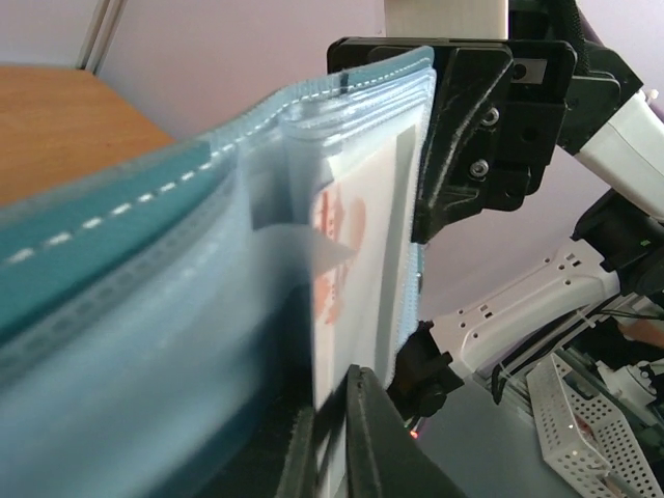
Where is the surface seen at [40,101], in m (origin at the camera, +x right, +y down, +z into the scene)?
(-0.435, -0.219, 0.609)

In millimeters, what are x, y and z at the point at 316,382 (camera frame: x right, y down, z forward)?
(-2, 26, 79)

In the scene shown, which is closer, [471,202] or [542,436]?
[471,202]

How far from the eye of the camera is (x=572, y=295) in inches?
16.32

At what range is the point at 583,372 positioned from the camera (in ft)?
3.73

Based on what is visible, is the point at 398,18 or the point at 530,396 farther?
the point at 530,396

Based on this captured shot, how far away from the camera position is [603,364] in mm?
1243

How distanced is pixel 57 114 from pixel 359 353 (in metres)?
0.69

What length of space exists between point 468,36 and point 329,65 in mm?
59

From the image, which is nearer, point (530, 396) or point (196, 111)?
point (196, 111)

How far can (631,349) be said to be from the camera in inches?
47.04

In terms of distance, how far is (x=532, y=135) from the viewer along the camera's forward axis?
0.549ft

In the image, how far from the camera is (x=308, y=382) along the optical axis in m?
0.08

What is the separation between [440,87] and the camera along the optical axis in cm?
13.9

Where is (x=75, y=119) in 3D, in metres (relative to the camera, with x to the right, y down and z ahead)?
(-0.394, -0.196, 0.626)

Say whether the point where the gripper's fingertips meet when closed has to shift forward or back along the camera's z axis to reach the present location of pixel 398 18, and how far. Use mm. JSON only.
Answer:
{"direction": "forward", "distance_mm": 76}

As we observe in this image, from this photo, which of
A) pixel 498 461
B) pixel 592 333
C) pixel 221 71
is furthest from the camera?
pixel 592 333

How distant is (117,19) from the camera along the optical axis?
749mm

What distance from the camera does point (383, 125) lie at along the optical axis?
0.263 feet

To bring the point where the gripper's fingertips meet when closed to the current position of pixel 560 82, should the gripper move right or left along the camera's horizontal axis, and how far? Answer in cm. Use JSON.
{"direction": "right", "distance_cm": 9.2}

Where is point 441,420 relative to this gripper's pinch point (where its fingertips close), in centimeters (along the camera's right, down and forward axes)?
(17.3, 23.5, 52.8)

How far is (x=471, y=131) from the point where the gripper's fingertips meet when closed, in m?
0.09

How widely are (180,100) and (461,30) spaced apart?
717 mm

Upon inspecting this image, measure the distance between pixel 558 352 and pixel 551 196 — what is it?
0.68 m

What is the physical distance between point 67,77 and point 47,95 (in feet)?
0.32

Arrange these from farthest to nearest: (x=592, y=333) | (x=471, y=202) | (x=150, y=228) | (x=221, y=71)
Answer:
1. (x=592, y=333)
2. (x=221, y=71)
3. (x=471, y=202)
4. (x=150, y=228)

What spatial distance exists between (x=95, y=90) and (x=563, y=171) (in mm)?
821
